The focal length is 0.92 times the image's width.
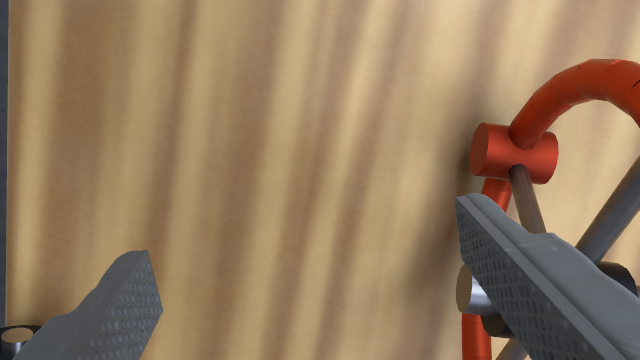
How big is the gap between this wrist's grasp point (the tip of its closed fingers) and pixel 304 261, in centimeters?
14.7

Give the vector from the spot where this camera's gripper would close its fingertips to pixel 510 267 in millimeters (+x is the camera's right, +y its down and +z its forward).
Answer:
(53, -4, -56)

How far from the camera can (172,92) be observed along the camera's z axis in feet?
1.061

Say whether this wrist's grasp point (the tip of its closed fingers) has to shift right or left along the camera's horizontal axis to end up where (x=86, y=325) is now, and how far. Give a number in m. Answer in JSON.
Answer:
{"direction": "left", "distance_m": 0.056}

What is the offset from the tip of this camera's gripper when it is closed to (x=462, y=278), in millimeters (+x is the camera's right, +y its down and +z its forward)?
(63, 14, 35)

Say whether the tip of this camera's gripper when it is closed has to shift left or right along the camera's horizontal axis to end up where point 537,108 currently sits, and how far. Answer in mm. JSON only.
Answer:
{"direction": "right", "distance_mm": 103}

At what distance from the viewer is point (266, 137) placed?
1.087 feet

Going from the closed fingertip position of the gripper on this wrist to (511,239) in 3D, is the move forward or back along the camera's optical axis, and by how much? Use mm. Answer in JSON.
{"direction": "back", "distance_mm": 49}

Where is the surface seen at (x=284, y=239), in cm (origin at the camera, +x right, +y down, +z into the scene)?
(-2.1, 3.5, 34.8)

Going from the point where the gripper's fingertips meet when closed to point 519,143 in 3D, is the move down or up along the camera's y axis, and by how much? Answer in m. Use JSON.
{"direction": "up", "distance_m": 0.044}

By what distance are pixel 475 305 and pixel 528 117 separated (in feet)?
0.320

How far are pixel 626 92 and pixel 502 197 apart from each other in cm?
12.4

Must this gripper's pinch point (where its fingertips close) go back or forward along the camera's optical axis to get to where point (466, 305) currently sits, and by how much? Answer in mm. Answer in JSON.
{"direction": "forward", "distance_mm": 26}

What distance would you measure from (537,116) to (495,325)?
0.325 feet

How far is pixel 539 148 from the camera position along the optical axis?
29.3 centimetres

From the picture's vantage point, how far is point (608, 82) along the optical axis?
0.678ft

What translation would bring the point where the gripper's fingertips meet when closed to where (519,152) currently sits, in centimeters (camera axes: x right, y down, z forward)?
(10.4, -4.0, 8.5)

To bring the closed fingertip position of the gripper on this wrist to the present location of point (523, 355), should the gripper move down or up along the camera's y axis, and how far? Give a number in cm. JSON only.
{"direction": "down", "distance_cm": 5.3}

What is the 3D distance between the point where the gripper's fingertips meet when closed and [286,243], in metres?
0.143

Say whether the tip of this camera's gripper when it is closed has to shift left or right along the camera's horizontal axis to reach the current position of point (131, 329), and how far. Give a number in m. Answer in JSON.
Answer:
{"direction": "left", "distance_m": 0.052}
